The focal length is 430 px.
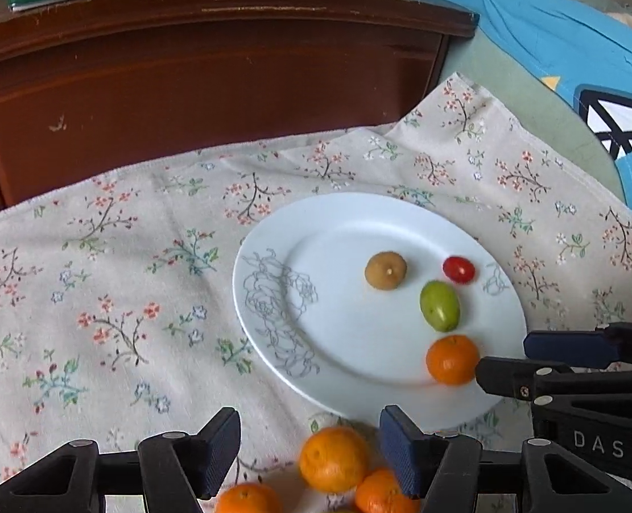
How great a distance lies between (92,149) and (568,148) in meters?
0.41

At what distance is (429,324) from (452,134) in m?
0.25

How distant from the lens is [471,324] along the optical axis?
28.2 cm

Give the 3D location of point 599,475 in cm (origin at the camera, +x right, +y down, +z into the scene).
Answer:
(5.8, 4.2, 6.3)

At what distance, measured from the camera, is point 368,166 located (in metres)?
0.41

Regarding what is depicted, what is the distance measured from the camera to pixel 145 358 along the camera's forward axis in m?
0.23

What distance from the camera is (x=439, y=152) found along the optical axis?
1.474ft

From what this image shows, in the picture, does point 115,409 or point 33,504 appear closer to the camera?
point 33,504

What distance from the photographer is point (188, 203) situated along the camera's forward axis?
32.3 centimetres

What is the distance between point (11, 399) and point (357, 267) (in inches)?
9.69

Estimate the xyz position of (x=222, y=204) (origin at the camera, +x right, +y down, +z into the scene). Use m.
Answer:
(-0.074, -0.042, 0.332)

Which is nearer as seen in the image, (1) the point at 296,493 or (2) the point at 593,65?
(1) the point at 296,493

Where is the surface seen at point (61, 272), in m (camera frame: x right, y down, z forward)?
(-0.179, 0.006, 0.262)

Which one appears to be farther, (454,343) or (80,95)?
(80,95)

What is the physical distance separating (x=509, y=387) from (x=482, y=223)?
23.1 centimetres

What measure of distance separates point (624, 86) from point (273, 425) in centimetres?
37.4

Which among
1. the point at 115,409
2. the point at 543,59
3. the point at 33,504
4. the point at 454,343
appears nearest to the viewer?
the point at 33,504

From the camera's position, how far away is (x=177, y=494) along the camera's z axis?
2.72 inches

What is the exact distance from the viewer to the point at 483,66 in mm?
397

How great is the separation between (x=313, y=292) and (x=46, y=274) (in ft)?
0.62

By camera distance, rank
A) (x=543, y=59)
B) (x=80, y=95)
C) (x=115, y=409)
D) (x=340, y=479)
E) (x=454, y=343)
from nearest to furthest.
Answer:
(x=340, y=479), (x=115, y=409), (x=454, y=343), (x=80, y=95), (x=543, y=59)

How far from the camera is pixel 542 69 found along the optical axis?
33.3cm

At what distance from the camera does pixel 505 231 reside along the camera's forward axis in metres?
0.38
